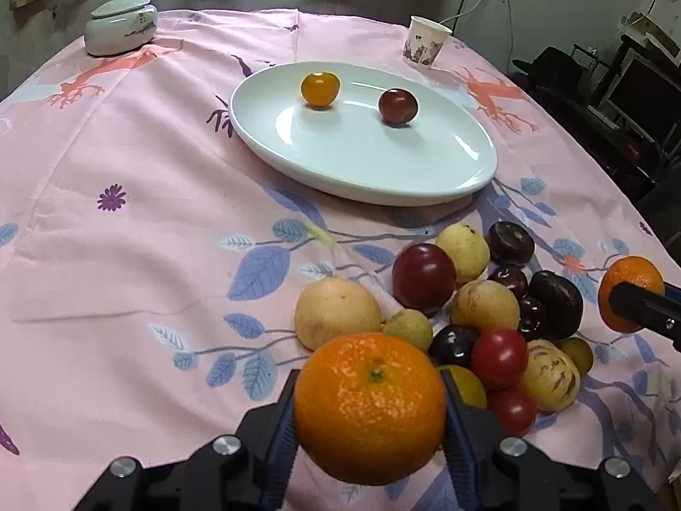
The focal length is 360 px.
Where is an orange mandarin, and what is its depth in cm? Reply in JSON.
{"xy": [369, 409], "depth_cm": 9.4}
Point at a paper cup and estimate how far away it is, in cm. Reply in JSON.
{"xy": [426, 41], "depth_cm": 48.5}
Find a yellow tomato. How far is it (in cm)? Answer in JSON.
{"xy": [319, 88], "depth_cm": 32.2}
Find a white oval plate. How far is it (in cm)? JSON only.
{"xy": [369, 171], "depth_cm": 29.3}
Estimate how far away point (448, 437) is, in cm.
9.8
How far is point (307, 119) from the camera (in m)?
0.325
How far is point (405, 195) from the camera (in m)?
0.238
